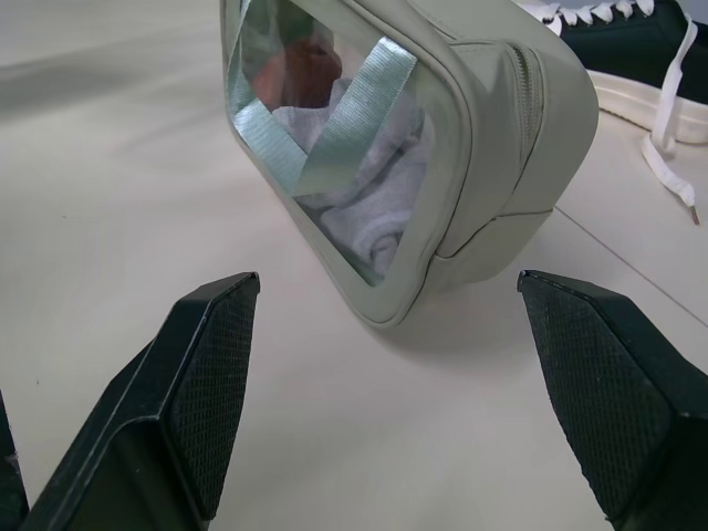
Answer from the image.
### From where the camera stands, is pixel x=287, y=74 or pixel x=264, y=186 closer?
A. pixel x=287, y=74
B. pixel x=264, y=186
A

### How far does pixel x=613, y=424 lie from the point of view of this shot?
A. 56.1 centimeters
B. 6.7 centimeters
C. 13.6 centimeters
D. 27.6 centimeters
B

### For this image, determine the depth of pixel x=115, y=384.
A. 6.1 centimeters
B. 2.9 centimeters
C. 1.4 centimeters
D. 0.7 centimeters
A

